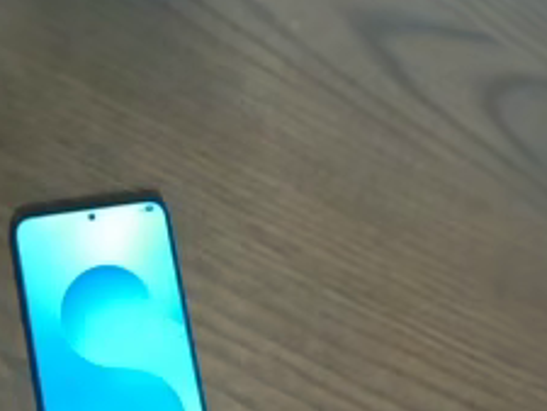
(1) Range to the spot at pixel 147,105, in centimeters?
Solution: 38.7 cm
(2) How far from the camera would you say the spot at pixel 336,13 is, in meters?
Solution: 0.459 m
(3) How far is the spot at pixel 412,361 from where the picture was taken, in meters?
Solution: 0.437 m
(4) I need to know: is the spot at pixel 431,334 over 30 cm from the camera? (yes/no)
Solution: Yes
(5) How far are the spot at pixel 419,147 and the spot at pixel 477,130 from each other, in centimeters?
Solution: 4.8 cm
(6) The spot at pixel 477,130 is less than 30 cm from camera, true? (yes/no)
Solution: No
